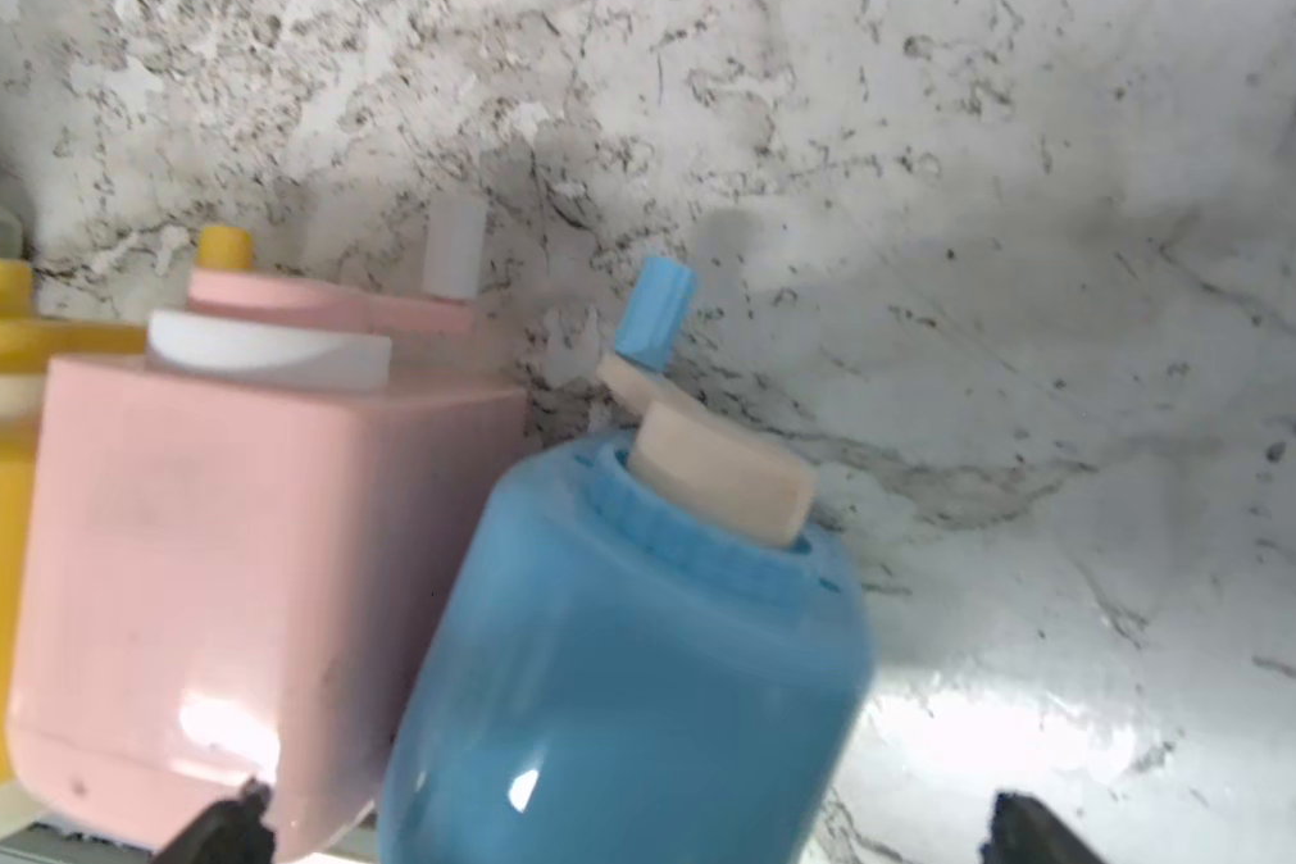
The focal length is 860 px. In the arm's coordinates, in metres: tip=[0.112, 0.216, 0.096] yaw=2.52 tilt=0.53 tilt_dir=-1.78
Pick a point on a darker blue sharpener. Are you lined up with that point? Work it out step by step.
Darker blue sharpener: at (624, 686)
Going straight down, the gripper lands at: (645, 824)
Gap right in the image ≈ -0.002 m
Gap up in the image ≈ 0.015 m
Image right, in the arm's axes = (cos(yaw), sin(yaw)) = (cos(2.52), sin(2.52)) = (-0.813, 0.582)
Image up, in the arm's axes = (-sin(yaw), cos(yaw)) = (-0.582, -0.813)
Move = gap right × image right + gap up × image up = -0.002 × (-0.813, 0.582) + 0.015 × (-0.582, -0.813) = (-0.007, -0.013) m
Target = tip + move = (0.112, 0.216) + (-0.007, -0.013) = (0.105, 0.203) m
Distance to move = √((-0.007)² + (-0.013)²) = 0.015 m
Lined up (within 0.02 m)? 0.015 < 0.02, so yes
